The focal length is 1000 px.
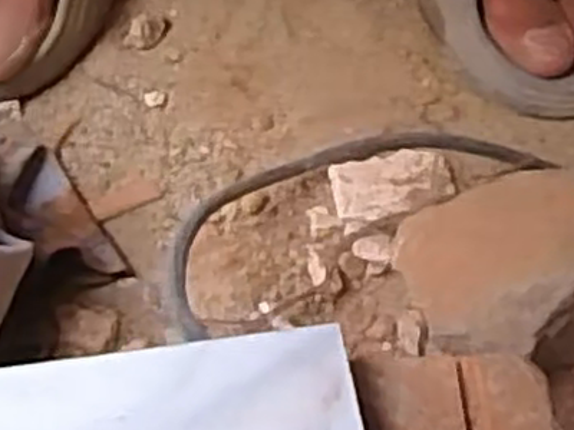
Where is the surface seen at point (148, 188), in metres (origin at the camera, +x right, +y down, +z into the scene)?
(-0.056, -0.011, 0.405)

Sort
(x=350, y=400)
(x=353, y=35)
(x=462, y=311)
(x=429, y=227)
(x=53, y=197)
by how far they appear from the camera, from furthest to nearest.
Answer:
(x=353, y=35)
(x=53, y=197)
(x=429, y=227)
(x=462, y=311)
(x=350, y=400)

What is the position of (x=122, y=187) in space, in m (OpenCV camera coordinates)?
(-0.067, -0.011, 0.405)

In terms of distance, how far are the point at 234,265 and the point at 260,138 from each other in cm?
6.2

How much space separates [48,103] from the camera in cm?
41.8

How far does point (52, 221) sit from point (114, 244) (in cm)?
2.6

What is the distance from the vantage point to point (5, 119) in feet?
1.348

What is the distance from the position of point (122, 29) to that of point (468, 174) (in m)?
0.164

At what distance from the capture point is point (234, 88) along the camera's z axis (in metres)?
0.428

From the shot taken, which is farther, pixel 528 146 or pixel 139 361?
pixel 528 146

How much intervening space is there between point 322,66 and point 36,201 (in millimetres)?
135

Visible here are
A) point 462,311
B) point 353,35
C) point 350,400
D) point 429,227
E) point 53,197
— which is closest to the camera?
point 350,400

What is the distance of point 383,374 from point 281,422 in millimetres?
34

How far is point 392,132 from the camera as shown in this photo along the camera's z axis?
16.06 inches

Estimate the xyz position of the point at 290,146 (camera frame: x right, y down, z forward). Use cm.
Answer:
(0.1, -2.8, 41.3)

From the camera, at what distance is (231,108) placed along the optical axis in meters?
0.424

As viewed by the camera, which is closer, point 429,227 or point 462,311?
point 462,311

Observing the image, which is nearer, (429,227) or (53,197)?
(429,227)

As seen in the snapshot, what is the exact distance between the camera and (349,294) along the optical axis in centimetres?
38.0

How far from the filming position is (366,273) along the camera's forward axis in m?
0.382

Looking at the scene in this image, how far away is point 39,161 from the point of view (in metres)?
0.397

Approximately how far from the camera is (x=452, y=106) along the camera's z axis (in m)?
0.418

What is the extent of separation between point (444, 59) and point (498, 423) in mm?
208
